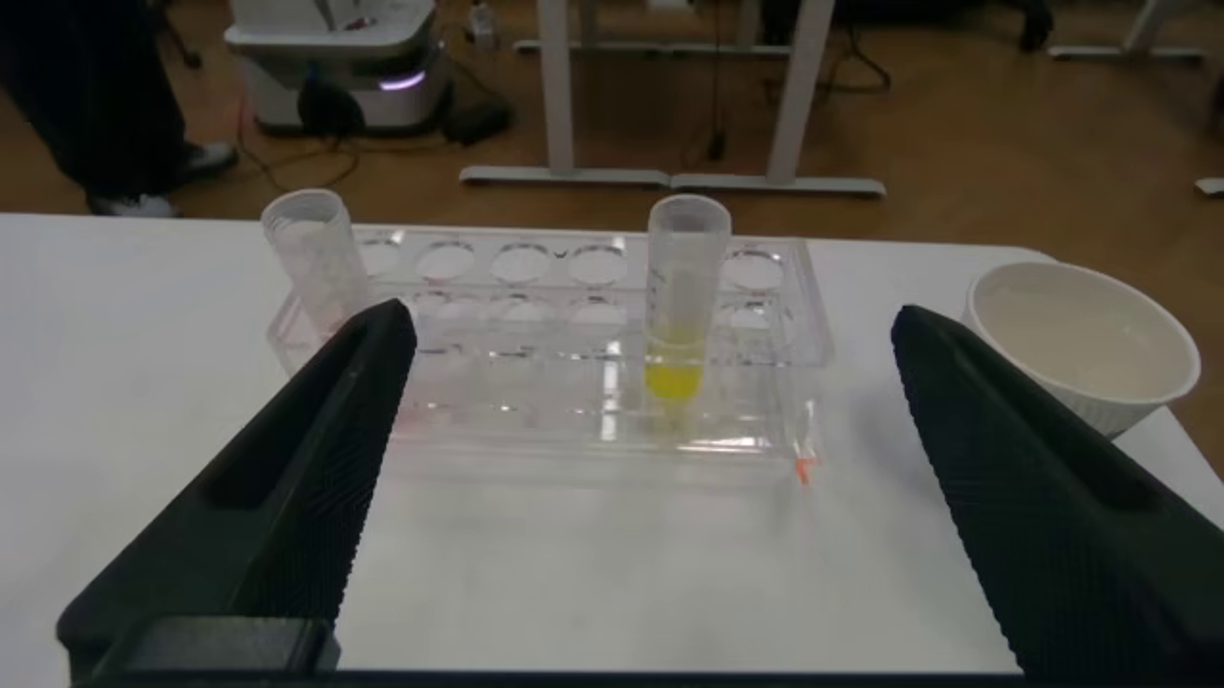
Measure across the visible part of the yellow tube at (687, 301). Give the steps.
Real size ≈ 2.6 cm
Endpoints: (647, 300), (714, 303)
Size in pixels = √((714 − 647)² + (303 − 300)²) = 67 px
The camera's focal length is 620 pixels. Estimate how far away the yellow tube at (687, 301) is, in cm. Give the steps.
Depth = focal length × real size / size in pixels = 620 × 2.6 / 67 = 24.1 cm
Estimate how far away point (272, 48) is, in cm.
176.9
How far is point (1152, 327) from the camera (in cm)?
23.9
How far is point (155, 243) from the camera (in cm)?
42.3
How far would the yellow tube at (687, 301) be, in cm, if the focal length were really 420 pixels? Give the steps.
Depth = focal length × real size / size in pixels = 420 × 2.6 / 67 = 16.3 cm
